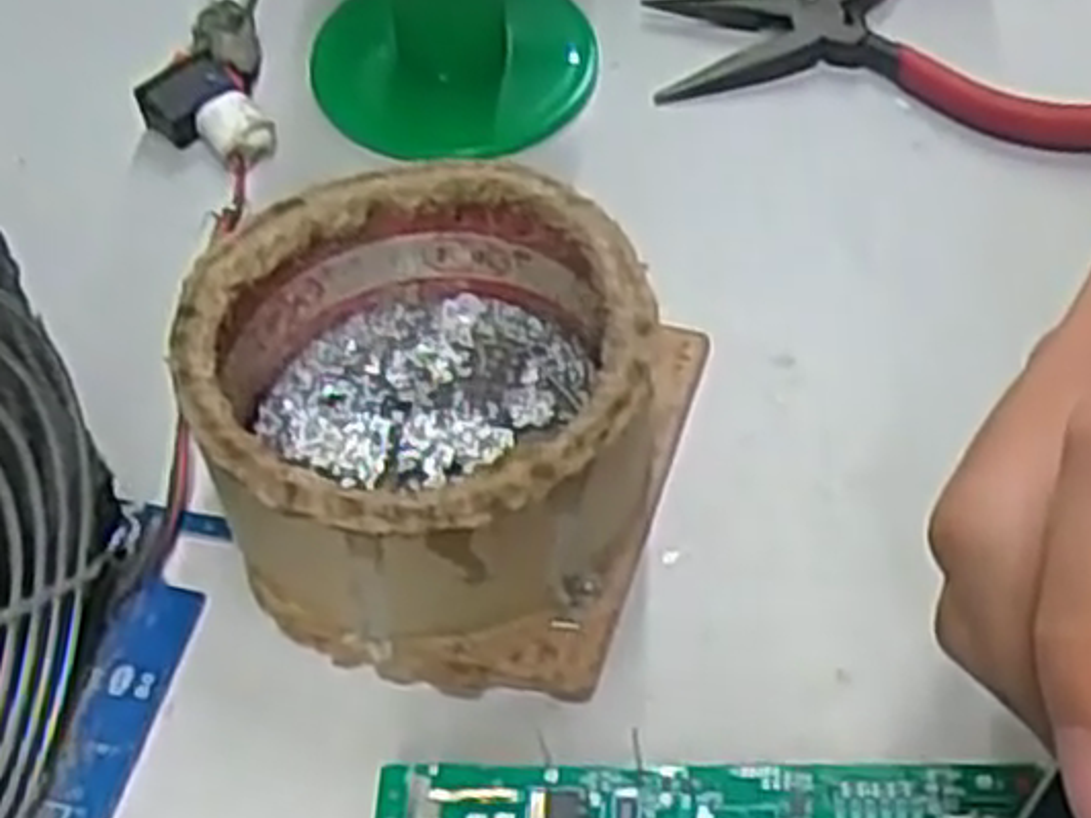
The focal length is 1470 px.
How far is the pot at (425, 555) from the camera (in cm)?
27.6
